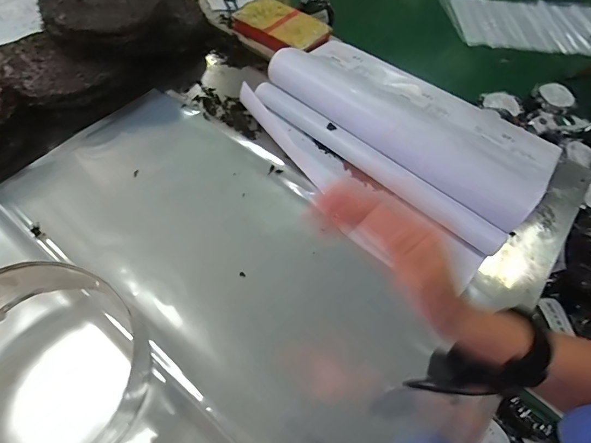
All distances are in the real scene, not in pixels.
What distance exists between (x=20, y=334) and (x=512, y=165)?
72.3 cm

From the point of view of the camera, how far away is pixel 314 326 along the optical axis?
1.701ft

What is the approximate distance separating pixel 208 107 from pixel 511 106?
159.2 centimetres

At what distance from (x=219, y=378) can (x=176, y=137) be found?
1.371ft

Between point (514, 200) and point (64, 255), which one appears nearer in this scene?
point (64, 255)

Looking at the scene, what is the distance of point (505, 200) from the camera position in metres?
0.56

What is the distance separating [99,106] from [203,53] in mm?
277

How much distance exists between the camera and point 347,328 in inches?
20.86

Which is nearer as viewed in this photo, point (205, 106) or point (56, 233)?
point (56, 233)

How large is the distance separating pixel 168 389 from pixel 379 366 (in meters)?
0.28

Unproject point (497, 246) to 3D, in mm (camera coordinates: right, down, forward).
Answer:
(301, 37, 565)

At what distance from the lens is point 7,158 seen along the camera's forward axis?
56.1cm

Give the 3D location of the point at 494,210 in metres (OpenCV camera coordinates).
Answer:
(0.295, -0.017, 0.565)

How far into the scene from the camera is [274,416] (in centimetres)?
42.4

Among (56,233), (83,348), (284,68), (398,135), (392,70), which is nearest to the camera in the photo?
(83,348)

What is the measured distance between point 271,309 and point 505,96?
1.78 meters

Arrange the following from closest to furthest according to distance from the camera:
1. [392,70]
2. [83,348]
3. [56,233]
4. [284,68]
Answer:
[83,348] → [56,233] → [284,68] → [392,70]

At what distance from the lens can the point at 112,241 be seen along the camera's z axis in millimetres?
523

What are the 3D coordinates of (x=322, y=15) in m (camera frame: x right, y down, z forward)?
(0.135, -1.070, 1.939)

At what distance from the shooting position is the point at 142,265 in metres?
0.51

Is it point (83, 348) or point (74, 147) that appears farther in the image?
point (74, 147)

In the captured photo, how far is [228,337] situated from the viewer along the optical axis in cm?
46.7

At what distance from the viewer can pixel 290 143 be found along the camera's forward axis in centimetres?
61.5
